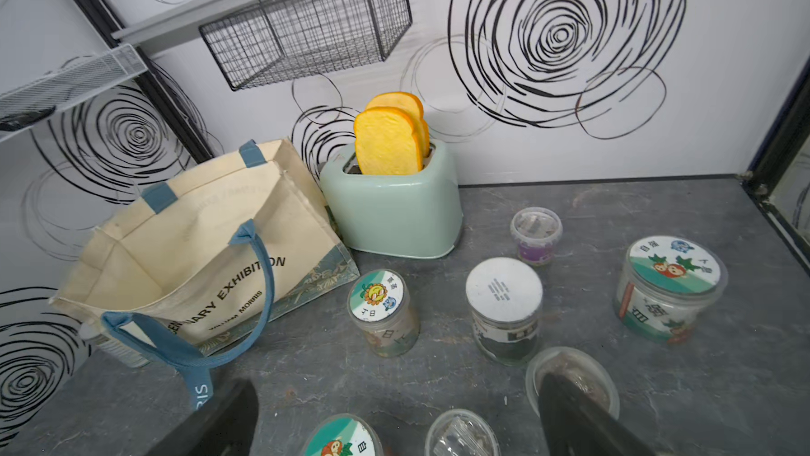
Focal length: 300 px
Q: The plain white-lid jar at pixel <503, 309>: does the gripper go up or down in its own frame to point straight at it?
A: down
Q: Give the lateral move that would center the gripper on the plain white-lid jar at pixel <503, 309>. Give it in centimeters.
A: right 11.3
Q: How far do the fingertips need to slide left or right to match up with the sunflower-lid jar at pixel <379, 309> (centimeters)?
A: left 2.6
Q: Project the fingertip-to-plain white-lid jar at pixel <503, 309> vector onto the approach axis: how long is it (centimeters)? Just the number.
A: 19.2
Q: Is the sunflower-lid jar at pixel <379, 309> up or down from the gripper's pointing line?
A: down
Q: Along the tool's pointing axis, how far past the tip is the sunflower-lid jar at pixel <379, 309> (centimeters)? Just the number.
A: 23.4
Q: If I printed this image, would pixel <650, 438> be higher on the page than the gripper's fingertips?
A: no
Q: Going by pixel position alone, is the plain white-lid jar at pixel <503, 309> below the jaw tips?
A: no
